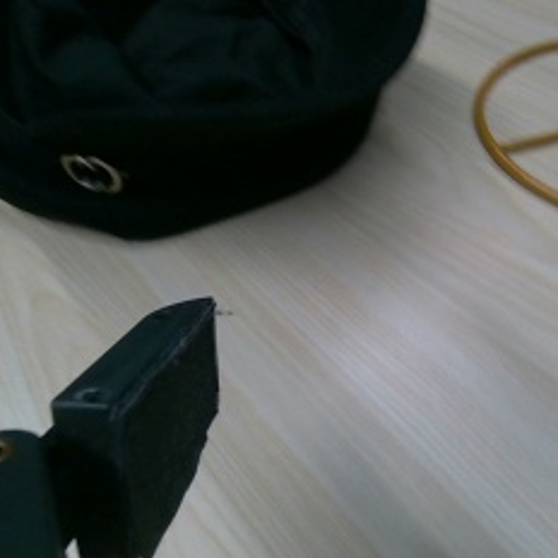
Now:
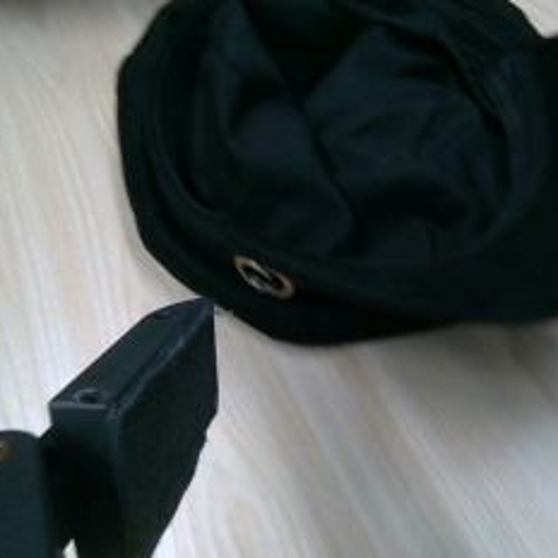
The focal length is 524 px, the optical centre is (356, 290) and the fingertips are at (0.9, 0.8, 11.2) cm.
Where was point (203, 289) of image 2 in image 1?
[46, 209]
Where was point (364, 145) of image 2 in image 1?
[179, 70]
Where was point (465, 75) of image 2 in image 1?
[269, 11]
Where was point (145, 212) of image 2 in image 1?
out of view
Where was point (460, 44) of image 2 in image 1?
out of view
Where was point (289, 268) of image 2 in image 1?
[111, 150]
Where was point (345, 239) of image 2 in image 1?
[164, 121]
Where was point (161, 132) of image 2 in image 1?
out of view
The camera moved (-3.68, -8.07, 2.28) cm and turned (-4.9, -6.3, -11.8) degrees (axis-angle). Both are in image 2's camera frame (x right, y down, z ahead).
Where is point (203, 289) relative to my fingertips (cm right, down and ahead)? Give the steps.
Same point in image 1: (46, 209)
Lens distortion: small
With the camera's turn undone = (46, 209) rotated by (4.9, 6.3, 11.8) degrees = (140, 114)
Parallax in y = 114 - 289 = -175 px
Pixels from centre = 114 - 290 = -176 px
Depth = (focal length * move down - pixels from centre * move ahead) / parallax = (524 * (-8.07) - (-176) * 2.28) / (-175) = (-4228.68 - (-401.28)) / (-175) = -3827.4 / (-175) = 21.9 cm
Right of the camera = (x - centre x) * depth / focal length = (203 - 356) * 21.9 / 524 = -6.4 cm
Down from the camera = (y - centre y) * depth / focal length = (289 - 290) * 21.9 / 524 = 0.0 cm
From the fingertips = (right, down, depth) - fingertips = (-6.4, 0.0, 21.9) - (0.9, 0.8, 11.2) = (-7.3, -0.8, 10.7) cm
Would the fingertips close on that exact spot? no
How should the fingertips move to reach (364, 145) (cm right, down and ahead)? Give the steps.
Same point in image 1: (179, 70)
Lens distortion: small
With the camera's turn undone = (179, 70) rotated by (4.9, 6.3, 11.8) degrees = (288, -5)
Parallax in y = -5 - 145 = -150 px
Pixels from centre = -5 - 290 = -295 px
Depth = (focal length * move down - pixels from centre * move ahead) / parallax = (524 * (-8.07) - (-295) * 2.28) / (-150) = (-4228.68 - (-672.6)) / (-150) = -3556.08 / (-150) = 23.7 cm
Right of the camera = (x - centre x) * depth / focal length = (364 - 356) * 23.7 / 524 = 0.4 cm
Down from the camera = (y - centre y) * depth / focal length = (145 - 290) * 23.7 / 524 = -6.6 cm
From the fingertips = (right, down, depth) - fingertips = (0.4, -6.6, 23.7) - (0.9, 0.8, 11.2) = (-0.5, -7.4, 12.5) cm
Would the fingertips close on that exact spot? no
